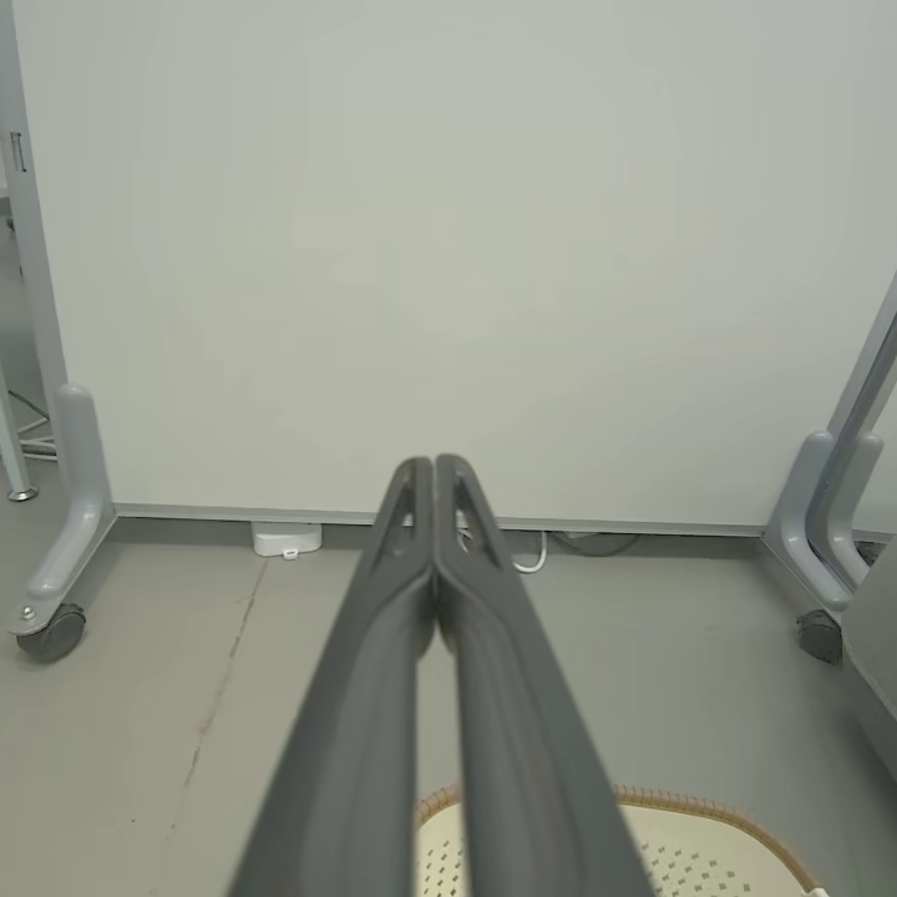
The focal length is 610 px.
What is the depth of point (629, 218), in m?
0.663
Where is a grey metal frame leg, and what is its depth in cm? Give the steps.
Location: (91, 512)
Opposite edges: (51, 617), (95, 411)
Span in the image = sqrt((95 - 51)^2 + (617 - 411)^2) = 211 px
Actual span ≈ 23.9 cm
Depth = focal length * actual span / span in the image = 610 * 23.9 / 211 = 69.1 cm
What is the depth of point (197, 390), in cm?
71.6
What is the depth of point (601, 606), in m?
0.823
